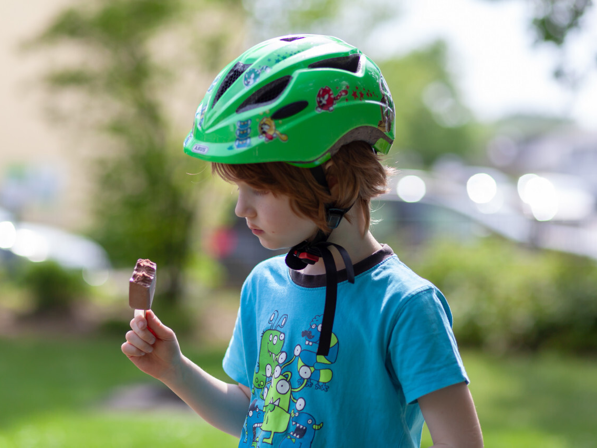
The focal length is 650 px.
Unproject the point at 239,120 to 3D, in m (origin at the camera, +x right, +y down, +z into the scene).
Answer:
(-0.16, -0.28, 1.74)

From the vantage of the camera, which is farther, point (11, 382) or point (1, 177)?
point (1, 177)

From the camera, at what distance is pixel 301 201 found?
1.72m

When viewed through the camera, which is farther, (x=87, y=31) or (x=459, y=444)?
(x=87, y=31)

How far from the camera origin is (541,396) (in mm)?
6652

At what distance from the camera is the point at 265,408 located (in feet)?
5.73

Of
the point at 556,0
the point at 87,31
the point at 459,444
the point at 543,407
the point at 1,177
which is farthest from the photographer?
the point at 1,177

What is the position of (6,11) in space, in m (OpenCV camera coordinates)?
(-9.15, -6.66, 20.19)

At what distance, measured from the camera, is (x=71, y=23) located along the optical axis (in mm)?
9181

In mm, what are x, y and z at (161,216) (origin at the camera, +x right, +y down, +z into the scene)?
(-1962, -106, 9273)

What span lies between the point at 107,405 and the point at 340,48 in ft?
17.5

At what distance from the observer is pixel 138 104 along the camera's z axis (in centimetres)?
915

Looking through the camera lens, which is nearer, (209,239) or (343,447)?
(343,447)

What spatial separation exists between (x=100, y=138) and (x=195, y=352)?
3560 mm

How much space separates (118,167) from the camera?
359 inches

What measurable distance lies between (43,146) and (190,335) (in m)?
14.6

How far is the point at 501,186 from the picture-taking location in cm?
2527

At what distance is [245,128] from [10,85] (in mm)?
21224

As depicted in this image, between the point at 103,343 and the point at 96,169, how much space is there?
8.23ft

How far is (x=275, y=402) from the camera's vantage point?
5.66 feet

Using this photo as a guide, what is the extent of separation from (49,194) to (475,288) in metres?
15.8

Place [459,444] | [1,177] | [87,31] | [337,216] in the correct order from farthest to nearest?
1. [1,177]
2. [87,31]
3. [337,216]
4. [459,444]

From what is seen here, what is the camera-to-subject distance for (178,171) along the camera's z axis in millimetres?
9258
